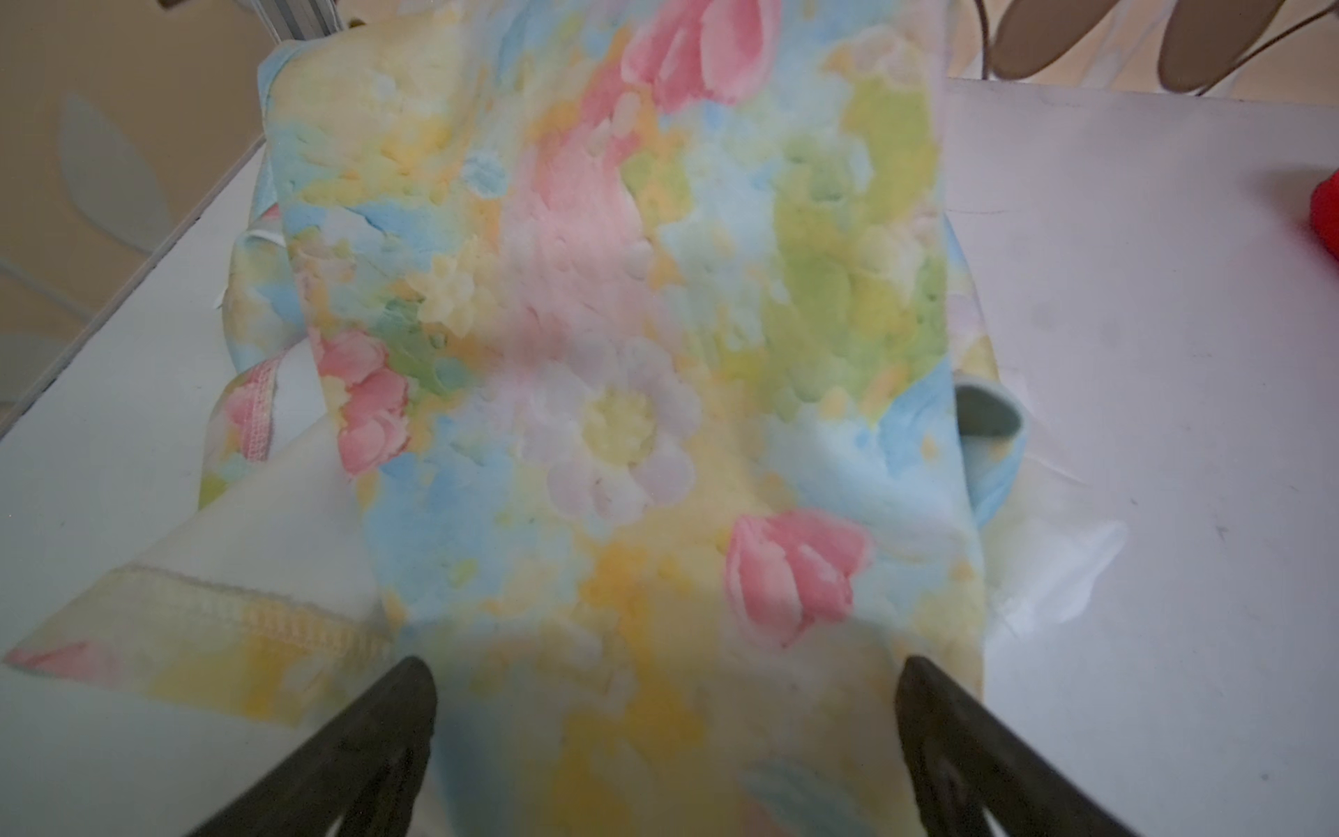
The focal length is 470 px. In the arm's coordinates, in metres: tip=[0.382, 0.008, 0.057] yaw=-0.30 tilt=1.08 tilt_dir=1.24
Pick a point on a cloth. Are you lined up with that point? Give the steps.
Cloth: pixel (616, 363)
Where the gripper would land, going straight down: (662, 694)
Error right in the image ≈ -0.012 m
Error up in the image ≈ 0.066 m
Image right, in the arm's axes = (cos(yaw), sin(yaw)) = (cos(-0.30), sin(-0.30)) = (0.955, -0.296)
Image up, in the arm's axes = (-sin(yaw), cos(yaw)) = (0.296, 0.955)
Move = error right × image right + error up × image up = -0.012 × (0.955, -0.296) + 0.066 × (0.296, 0.955) = (0.008, 0.067) m
New position = tip + move = (0.382, 0.008) + (0.008, 0.067) = (0.390, 0.075) m
Distance to move = √(0.008² + 0.067²) = 0.067 m
Lined up (within 0.02 m)? 0.067 ≥ 0.02, so no
